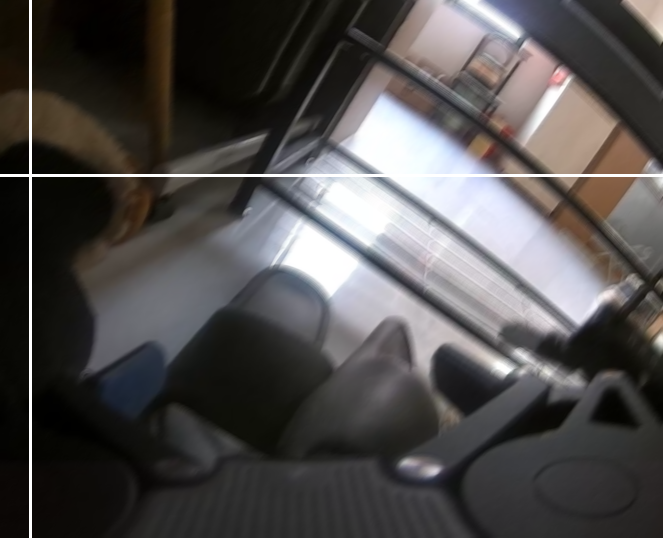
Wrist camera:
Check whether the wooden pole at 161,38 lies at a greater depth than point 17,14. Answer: No.
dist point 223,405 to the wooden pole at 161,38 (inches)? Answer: 13.5 inches.
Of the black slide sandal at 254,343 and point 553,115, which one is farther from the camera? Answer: Point 553,115.
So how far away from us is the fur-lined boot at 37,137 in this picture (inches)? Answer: 8.6 inches.
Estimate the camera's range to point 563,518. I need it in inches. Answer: 1.7 inches.
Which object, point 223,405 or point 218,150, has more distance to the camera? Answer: Point 218,150.
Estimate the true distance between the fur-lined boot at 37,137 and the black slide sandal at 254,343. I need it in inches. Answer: 8.2 inches.
